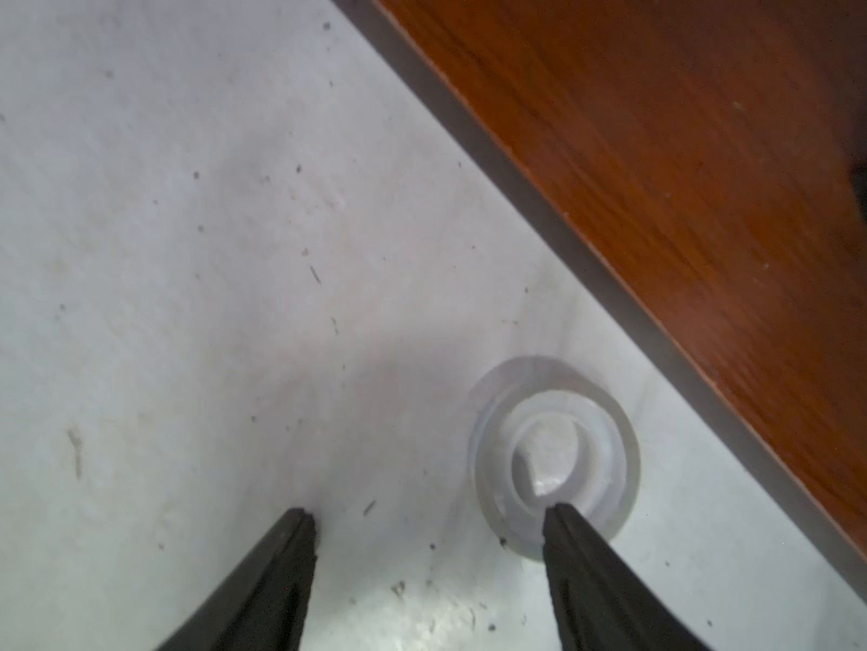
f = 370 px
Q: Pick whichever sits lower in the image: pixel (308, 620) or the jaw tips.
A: pixel (308, 620)
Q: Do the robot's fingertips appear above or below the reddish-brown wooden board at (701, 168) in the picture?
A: below
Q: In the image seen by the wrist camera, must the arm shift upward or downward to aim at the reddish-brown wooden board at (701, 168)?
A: up
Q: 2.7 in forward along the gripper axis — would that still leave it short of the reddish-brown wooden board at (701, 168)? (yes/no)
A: no
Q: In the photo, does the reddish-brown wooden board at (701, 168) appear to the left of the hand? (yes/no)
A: no
